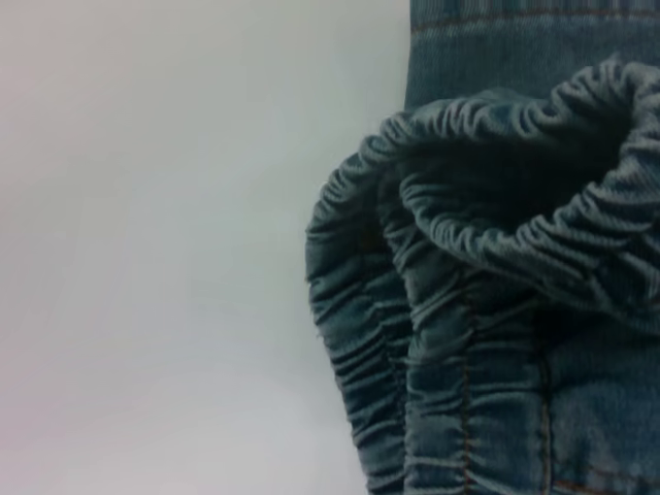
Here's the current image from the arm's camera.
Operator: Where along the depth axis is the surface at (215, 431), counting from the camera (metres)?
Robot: Maybe 0.20 metres.
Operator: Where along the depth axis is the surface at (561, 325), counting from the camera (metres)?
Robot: Maybe 0.18 metres.
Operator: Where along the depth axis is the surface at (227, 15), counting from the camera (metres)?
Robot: Maybe 0.23 metres.
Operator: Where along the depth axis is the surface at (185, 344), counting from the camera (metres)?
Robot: Maybe 0.21 metres.
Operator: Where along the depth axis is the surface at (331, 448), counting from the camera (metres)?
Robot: Maybe 0.21 metres.
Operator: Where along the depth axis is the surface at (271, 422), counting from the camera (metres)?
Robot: Maybe 0.21 metres.
